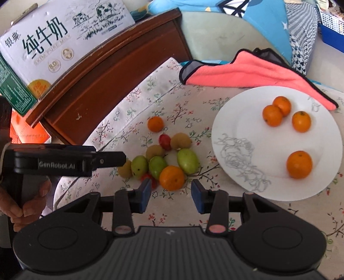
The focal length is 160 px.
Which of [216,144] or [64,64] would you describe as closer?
[216,144]

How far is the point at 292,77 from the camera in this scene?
0.211 metres

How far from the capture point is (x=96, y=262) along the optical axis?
0.120 ft

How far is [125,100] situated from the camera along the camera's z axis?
0.364m

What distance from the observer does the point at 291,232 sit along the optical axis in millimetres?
44

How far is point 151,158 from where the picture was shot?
237 millimetres

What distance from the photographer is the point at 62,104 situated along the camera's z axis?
28.8cm

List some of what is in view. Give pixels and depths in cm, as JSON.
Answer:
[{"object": "white plate", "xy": [225, 120], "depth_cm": 23.2}]

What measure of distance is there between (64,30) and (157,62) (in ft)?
0.877

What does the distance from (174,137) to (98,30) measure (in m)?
0.336

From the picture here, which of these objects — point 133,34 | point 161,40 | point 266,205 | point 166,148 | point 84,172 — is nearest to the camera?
point 266,205

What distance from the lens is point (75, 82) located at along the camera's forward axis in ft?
0.907

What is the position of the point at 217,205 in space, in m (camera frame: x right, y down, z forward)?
(0.025, 0.031, 0.075)

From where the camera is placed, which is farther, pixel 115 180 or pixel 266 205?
pixel 115 180

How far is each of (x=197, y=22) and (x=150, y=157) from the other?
0.386 metres

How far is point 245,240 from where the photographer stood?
0.047m

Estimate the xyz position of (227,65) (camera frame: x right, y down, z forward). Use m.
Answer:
(0.117, -0.160, 0.281)

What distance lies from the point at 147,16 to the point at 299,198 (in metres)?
0.638
